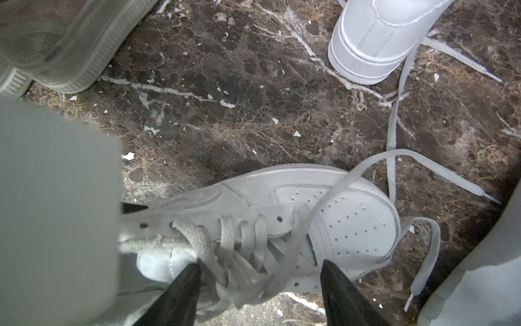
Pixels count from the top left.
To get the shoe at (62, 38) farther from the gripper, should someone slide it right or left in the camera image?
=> left
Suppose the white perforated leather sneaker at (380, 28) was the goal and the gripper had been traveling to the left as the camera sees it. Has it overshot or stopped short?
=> overshot
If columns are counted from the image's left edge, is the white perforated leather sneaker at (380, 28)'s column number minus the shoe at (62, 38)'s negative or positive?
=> positive
